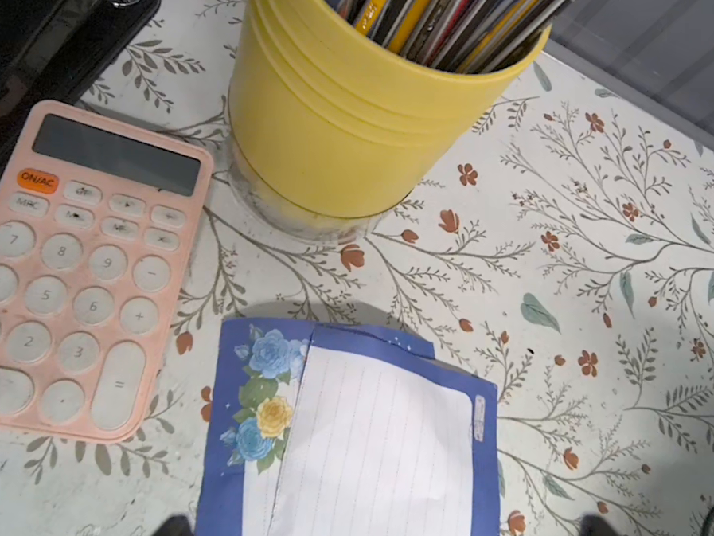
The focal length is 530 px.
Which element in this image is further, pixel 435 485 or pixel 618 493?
pixel 618 493

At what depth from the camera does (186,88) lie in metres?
0.309

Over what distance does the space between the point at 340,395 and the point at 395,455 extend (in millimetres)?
40

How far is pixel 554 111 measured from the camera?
41.2cm

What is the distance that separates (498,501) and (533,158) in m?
0.222

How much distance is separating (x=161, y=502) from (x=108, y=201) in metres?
0.130

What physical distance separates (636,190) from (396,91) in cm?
32.0

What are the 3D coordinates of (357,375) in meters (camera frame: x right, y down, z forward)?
(0.001, 0.051, 0.278)

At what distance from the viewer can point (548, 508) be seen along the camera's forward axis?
307 mm

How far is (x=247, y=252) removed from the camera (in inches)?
11.48

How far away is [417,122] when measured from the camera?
0.189 m

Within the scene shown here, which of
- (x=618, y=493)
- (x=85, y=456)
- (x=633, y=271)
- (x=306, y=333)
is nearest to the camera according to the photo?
(x=85, y=456)

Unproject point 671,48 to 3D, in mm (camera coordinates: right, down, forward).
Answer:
(276, -180, 448)

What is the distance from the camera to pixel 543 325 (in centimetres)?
34.4

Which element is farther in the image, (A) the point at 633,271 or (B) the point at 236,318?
(A) the point at 633,271

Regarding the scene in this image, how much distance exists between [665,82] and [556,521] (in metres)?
0.385

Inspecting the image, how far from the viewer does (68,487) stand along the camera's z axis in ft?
0.768

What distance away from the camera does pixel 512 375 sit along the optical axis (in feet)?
1.066

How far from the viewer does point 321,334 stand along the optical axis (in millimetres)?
278

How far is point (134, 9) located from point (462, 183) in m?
0.223

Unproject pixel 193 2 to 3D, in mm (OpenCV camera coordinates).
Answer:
(-100, -154, 328)

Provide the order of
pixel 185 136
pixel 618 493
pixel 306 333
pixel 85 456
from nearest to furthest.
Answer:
pixel 85 456 < pixel 306 333 < pixel 185 136 < pixel 618 493

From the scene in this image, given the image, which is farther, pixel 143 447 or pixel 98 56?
pixel 98 56
